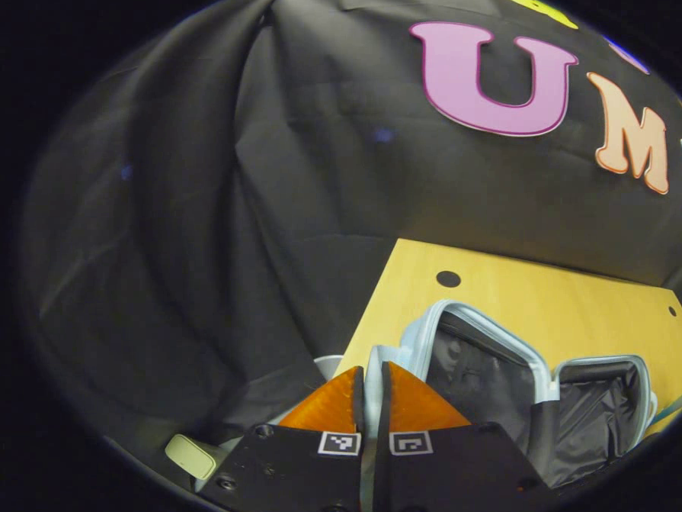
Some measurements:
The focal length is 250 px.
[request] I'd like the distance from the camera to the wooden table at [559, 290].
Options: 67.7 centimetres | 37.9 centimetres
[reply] 37.9 centimetres
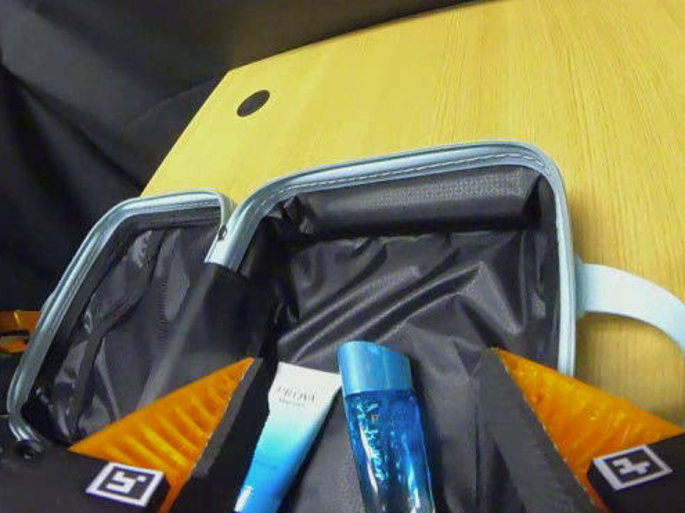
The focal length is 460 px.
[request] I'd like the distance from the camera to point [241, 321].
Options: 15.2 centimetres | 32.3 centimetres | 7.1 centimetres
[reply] 32.3 centimetres
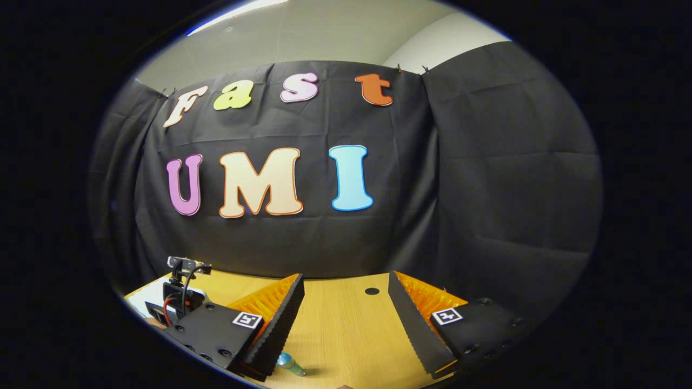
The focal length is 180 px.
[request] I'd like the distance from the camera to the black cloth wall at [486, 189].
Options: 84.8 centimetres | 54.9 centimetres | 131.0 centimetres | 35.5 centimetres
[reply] 54.9 centimetres
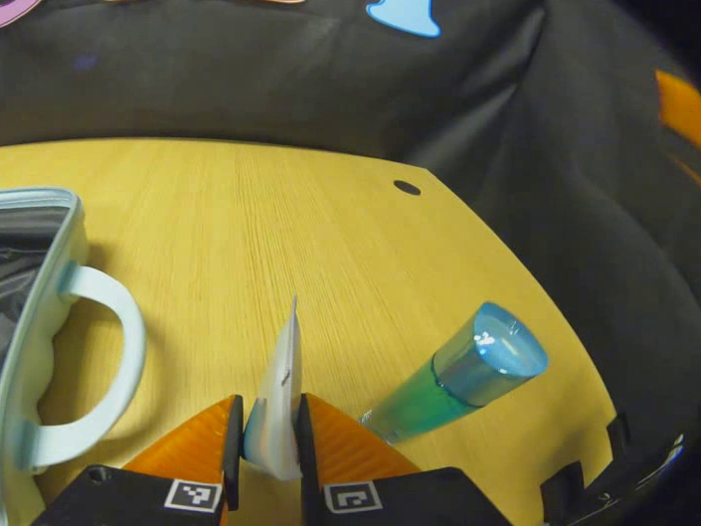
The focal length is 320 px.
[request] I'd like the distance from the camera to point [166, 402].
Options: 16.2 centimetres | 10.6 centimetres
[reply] 16.2 centimetres
